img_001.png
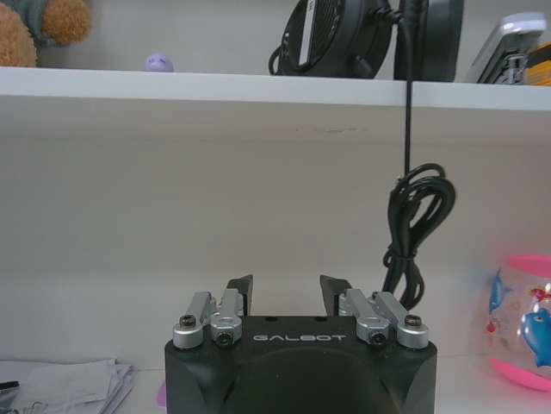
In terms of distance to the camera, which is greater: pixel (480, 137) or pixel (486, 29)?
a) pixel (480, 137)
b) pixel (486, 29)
b
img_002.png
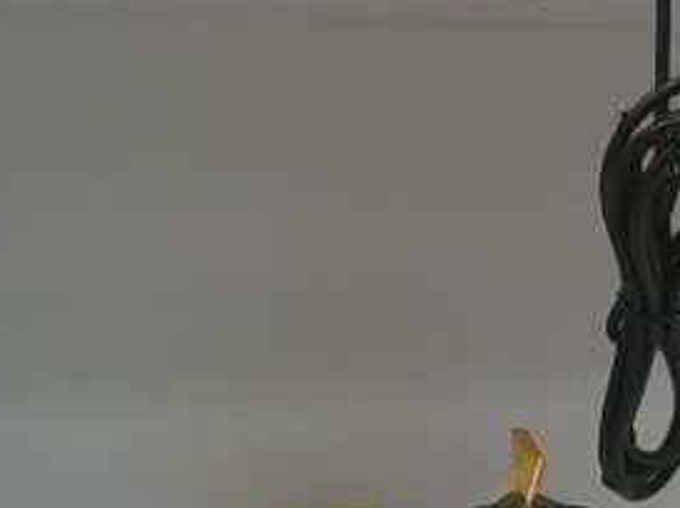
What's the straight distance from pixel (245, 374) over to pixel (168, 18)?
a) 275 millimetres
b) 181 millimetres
b
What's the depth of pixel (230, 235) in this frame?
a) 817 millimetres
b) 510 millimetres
b
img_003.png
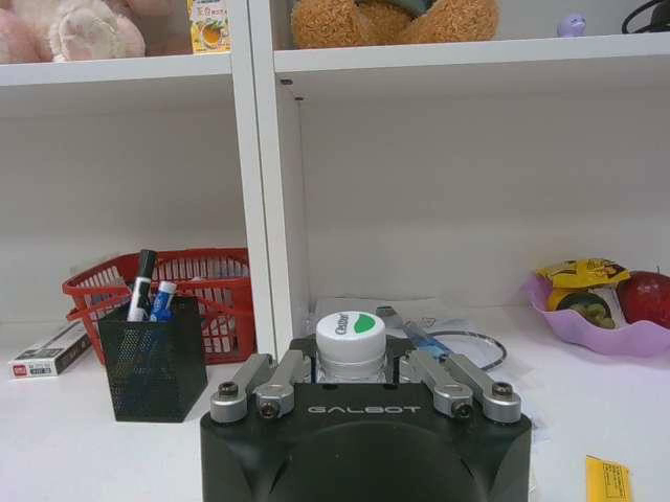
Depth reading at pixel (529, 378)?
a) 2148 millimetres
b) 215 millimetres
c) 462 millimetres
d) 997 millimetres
c
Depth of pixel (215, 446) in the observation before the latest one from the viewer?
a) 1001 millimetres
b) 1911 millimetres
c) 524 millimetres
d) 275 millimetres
c
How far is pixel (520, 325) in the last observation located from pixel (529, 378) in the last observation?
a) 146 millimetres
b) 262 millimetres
a
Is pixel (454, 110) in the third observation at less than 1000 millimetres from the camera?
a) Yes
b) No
a
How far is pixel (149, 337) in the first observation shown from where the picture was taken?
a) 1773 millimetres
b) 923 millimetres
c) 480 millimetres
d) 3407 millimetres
c
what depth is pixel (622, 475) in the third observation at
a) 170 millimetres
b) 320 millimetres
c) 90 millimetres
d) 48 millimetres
b
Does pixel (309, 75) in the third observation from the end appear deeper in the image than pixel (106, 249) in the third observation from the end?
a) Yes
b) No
b
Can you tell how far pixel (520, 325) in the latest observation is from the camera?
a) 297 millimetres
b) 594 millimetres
b
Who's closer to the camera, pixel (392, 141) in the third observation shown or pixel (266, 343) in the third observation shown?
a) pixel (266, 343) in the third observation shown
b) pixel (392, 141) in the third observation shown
a
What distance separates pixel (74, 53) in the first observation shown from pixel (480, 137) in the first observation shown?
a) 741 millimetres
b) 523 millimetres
b
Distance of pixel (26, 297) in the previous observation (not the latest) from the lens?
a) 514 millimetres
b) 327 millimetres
a
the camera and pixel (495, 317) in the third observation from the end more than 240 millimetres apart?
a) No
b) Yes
b
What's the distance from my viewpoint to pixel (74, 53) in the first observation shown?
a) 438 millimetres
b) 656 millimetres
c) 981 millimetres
a
